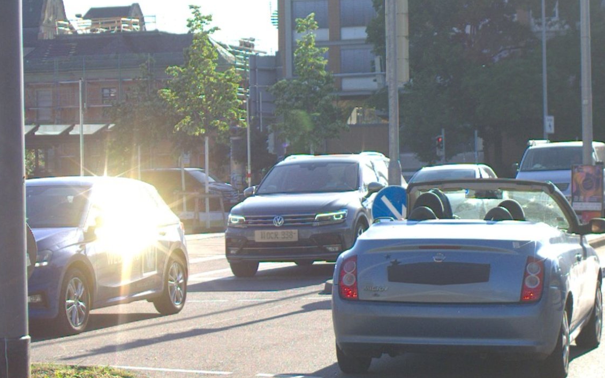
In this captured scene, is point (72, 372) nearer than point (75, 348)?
Yes

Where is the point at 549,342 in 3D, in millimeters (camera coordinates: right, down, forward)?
(1630, 1008, 12197)

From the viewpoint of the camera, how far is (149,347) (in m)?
15.2

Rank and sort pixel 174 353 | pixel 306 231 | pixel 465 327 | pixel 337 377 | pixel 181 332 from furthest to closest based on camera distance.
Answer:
1. pixel 306 231
2. pixel 181 332
3. pixel 174 353
4. pixel 337 377
5. pixel 465 327

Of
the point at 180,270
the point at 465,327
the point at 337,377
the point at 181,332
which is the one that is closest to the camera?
the point at 465,327

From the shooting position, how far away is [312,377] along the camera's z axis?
1327 cm

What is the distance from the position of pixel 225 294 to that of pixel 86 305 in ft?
17.8

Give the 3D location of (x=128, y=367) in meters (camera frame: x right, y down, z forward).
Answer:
(-1.29, 1.32, 13.64)

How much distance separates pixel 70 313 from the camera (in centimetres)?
1633

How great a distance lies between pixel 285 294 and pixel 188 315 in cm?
274

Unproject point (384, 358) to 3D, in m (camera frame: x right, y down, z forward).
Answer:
(0.55, 1.14, 12.48)

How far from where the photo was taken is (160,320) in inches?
722

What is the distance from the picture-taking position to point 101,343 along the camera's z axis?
15.6 metres

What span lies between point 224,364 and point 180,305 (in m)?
5.74

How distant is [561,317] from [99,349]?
441 centimetres

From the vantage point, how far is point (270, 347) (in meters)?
15.3

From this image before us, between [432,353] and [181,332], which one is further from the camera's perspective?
[181,332]

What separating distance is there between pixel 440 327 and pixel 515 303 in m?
0.52

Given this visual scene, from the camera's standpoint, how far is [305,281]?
24227 mm

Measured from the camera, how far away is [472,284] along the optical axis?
40.7 ft

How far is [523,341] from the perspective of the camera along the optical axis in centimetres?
1221

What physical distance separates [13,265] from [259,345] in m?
4.55

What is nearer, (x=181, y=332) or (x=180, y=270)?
(x=181, y=332)
